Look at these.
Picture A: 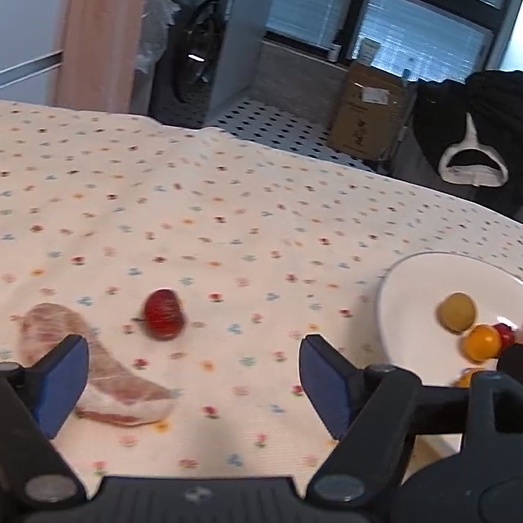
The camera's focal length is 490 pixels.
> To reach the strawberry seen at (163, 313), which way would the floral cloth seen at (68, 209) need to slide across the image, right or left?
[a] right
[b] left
a
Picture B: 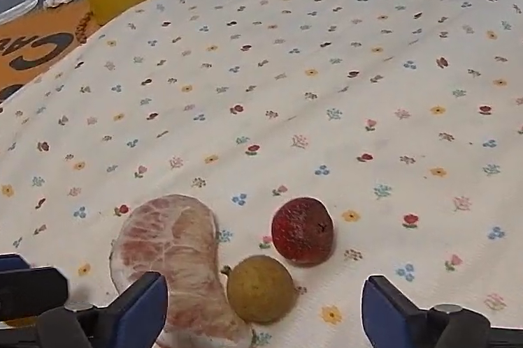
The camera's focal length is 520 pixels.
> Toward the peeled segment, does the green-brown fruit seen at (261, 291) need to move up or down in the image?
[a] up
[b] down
a
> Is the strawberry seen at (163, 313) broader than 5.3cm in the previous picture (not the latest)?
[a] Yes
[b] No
b
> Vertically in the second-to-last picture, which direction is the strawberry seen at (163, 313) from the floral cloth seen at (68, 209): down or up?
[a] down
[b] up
a
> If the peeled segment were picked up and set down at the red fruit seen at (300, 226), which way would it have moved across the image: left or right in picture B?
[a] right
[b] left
a
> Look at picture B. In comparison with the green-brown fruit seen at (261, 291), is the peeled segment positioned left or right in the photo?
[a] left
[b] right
a
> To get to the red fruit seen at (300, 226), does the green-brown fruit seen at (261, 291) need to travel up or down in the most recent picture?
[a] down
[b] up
b
